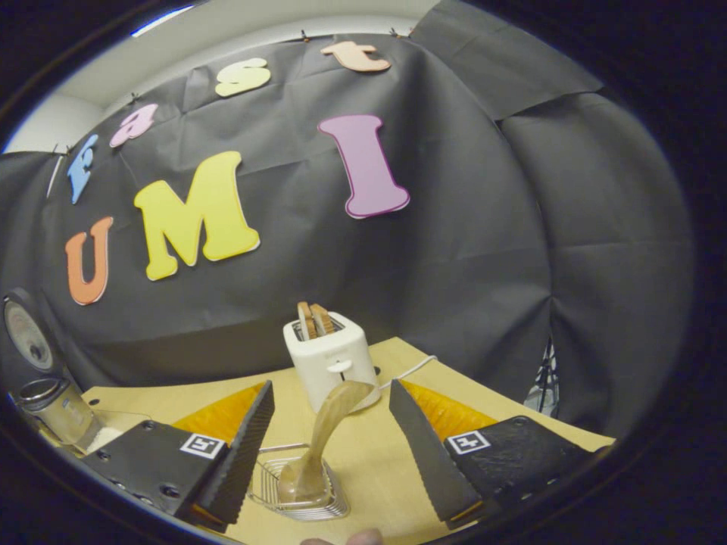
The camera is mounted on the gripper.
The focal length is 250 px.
Which is nearest the camera out of the desk at pixel (366,455) and the spot at pixel (173,361)? Reply in plain English.
Between the desk at pixel (366,455) and the spot at pixel (173,361), the one that comes first in depth is the desk at pixel (366,455).
What is the depth value of the spot at pixel (406,210)? Reply in plain English.
The z-distance from the camera to the spot at pixel (406,210) is 59 centimeters.
How far apart are the spot at pixel (476,200) and the desk at pixel (366,455) in real space, point to point? Reply in plain English.
The straight-line distance between the spot at pixel (476,200) and the desk at pixel (366,455) is 66 centimeters.
Check whether the distance from the camera to the spot at pixel (510,269) exceeds 50 centimeters.
Yes
